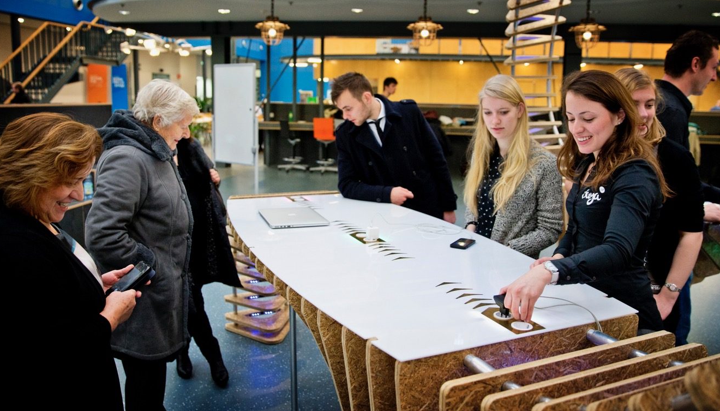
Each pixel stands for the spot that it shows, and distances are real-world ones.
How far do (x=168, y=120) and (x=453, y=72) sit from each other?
1478cm

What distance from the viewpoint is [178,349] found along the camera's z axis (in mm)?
2270

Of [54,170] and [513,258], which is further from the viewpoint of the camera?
[513,258]

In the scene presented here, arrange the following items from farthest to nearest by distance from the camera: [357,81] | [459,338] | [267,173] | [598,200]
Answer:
1. [267,173]
2. [357,81]
3. [598,200]
4. [459,338]

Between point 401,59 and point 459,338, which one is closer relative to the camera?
point 459,338

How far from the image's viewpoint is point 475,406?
1148 mm

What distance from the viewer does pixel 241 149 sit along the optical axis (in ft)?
28.0

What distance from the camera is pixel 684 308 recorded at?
9.38 ft

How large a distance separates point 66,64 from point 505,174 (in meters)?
15.6

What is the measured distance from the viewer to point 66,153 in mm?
1523

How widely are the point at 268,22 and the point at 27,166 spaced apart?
7598 millimetres

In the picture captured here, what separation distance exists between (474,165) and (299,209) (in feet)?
3.32

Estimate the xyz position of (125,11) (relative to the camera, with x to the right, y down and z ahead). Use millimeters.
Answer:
(-4746, -3929, 11328)

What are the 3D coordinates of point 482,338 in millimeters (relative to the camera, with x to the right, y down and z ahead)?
(315, 340, 1408)

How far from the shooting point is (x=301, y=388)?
10.0 feet

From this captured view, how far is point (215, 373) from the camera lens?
310 centimetres

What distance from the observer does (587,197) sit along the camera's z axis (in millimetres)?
1714

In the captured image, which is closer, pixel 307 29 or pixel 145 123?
pixel 145 123

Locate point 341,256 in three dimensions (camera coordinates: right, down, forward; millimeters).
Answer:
(-75, 207, 2233)

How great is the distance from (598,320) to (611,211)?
31 centimetres

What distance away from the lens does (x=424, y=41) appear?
850cm

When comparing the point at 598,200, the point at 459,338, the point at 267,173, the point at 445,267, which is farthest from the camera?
the point at 267,173

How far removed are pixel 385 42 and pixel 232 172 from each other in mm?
6611
